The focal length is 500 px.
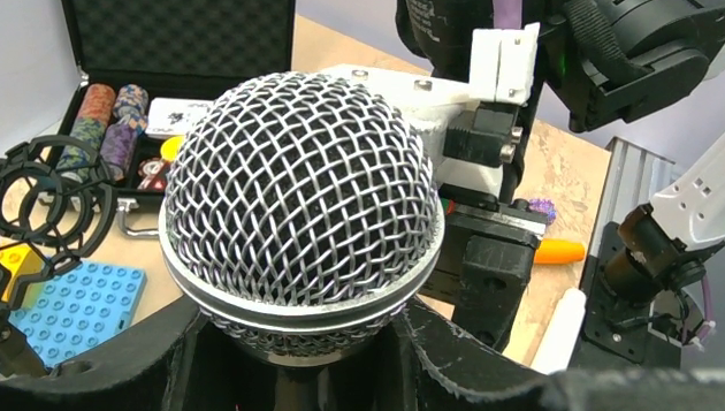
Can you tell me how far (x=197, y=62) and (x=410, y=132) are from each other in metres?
0.682

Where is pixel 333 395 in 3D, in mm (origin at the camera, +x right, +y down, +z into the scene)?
(-6, 41, 107)

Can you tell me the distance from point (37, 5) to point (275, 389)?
2.219 ft

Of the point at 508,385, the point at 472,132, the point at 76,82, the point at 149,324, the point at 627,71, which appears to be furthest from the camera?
the point at 76,82

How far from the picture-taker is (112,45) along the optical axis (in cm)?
65.5

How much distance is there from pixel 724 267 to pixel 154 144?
79.5 cm

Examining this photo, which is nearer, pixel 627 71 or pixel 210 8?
pixel 627 71

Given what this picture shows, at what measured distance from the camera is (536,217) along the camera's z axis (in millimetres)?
177

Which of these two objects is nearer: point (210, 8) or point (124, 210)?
point (124, 210)

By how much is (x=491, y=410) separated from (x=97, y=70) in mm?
770

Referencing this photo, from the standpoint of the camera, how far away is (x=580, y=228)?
71.3 cm

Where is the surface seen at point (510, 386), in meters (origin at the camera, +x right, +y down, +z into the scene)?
(0.019, 0.023, 0.065)

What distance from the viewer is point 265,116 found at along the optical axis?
7.6cm

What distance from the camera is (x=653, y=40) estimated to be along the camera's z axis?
0.226 meters

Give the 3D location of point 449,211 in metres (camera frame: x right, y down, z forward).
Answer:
(0.031, 0.002, 0.181)

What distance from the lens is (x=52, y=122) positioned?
0.674 metres

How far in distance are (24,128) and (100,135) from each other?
124 mm

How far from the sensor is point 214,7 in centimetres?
63.6

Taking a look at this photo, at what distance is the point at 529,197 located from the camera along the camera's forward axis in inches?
28.92

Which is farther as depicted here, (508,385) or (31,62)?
(31,62)

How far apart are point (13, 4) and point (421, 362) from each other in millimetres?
688

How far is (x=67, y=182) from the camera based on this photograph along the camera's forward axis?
0.317 meters

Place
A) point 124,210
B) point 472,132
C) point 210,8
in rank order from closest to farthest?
point 472,132, point 124,210, point 210,8
